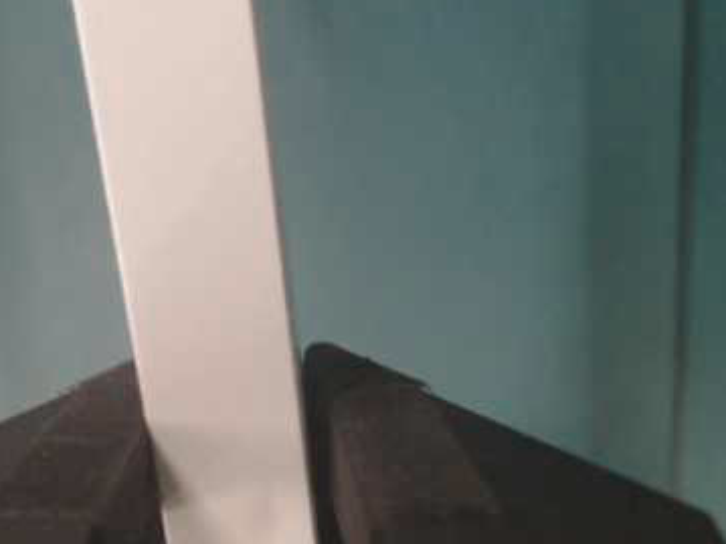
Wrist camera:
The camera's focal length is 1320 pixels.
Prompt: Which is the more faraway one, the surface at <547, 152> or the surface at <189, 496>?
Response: The surface at <547, 152>

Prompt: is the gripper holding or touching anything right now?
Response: yes, it looks like it's got a long, flat, whitish strip between its dark fingers.

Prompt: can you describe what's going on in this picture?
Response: a long, flat, whitish strip runs from the top of the view down between two dark gripper fingers at the bottom. behind it is a plain blue-green surface with a darker vertical line near the right side. the picture is a bit blurry and nothing else stands out.

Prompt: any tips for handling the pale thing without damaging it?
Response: hold it gently, don't bend it

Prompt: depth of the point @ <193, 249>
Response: 11.5 cm

